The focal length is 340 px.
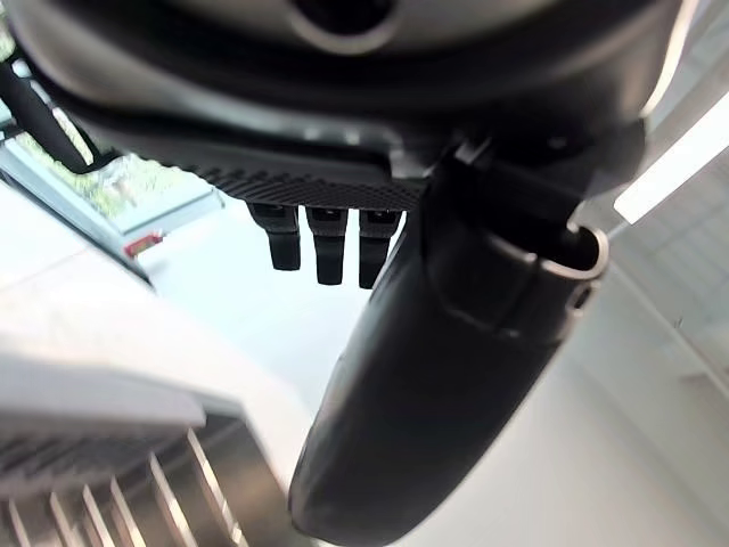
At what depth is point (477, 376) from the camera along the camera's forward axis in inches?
2.41

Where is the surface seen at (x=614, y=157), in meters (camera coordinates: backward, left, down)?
(-0.049, -0.033, -0.018)

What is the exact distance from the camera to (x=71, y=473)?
199 millimetres

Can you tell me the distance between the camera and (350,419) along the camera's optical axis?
0.07 metres

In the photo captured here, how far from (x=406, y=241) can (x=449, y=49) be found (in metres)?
0.03

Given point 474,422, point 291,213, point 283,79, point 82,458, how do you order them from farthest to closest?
point 82,458 > point 291,213 > point 474,422 > point 283,79

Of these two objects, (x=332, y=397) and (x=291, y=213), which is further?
(x=291, y=213)

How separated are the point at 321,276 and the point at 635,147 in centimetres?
15.5

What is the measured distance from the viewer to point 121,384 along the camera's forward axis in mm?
230

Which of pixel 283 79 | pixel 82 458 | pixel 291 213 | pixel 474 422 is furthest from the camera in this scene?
pixel 82 458

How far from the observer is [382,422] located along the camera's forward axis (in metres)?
0.07

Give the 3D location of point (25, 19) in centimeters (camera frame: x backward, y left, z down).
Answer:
(-4.1, 4.4, -3.3)

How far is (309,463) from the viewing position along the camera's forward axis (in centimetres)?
8.8

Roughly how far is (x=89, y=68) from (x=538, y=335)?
0.244ft

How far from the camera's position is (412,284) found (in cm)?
6.0

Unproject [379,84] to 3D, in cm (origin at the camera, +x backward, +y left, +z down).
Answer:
(-4.4, 0.0, -2.5)

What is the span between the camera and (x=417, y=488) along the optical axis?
3.00 inches

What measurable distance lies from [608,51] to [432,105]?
2.0 cm

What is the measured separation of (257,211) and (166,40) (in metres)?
0.09

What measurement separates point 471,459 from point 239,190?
8.0cm

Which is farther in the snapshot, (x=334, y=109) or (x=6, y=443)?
(x=6, y=443)

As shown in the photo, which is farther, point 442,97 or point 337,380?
point 337,380

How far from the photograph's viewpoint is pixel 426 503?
7.9cm
